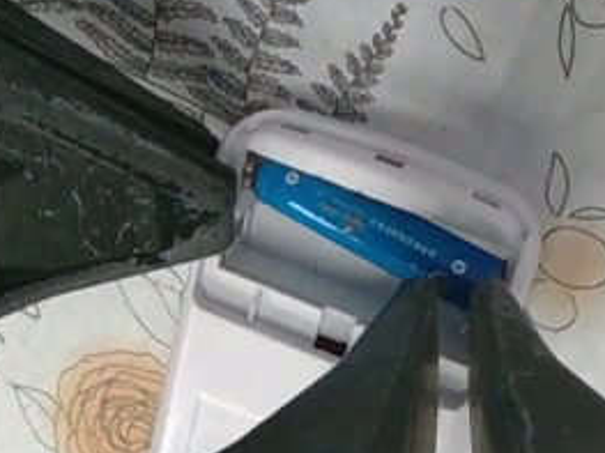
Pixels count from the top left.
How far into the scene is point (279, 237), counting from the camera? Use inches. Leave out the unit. 6.5
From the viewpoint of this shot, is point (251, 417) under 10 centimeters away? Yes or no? no
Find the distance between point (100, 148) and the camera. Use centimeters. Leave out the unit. 14.3
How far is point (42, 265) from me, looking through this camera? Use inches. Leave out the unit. 6.0
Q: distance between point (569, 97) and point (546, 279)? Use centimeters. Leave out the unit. 3.2
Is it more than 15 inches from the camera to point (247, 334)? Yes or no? no
